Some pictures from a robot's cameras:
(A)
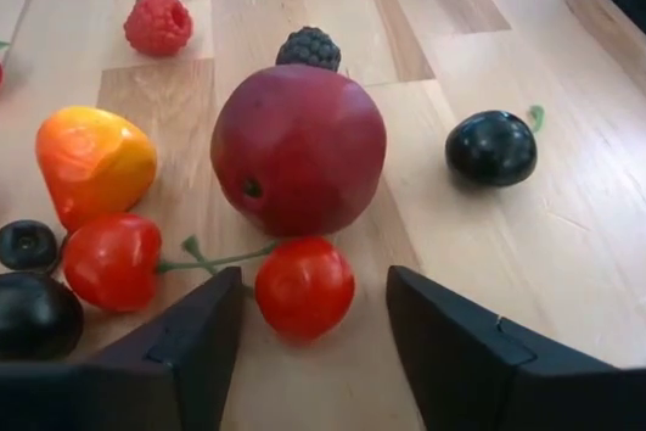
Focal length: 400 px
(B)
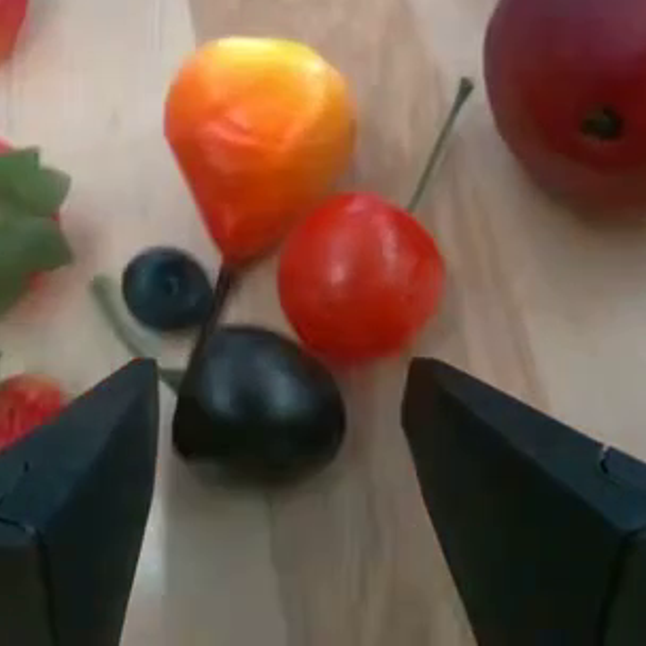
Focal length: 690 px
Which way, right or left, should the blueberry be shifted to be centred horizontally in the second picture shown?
Right
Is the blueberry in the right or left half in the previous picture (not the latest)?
Left
